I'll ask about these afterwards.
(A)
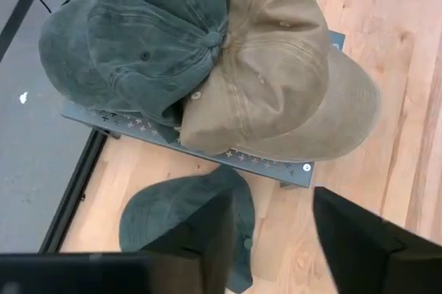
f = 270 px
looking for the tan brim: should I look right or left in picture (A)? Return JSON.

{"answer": "right"}

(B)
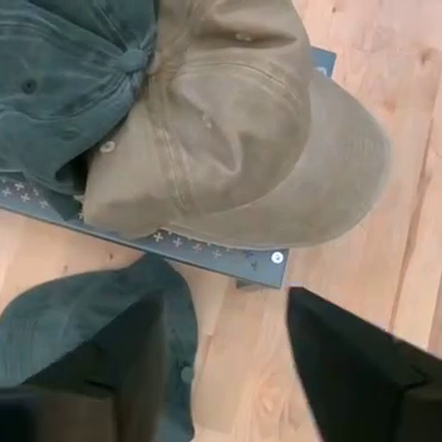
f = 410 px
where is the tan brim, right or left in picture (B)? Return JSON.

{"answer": "right"}

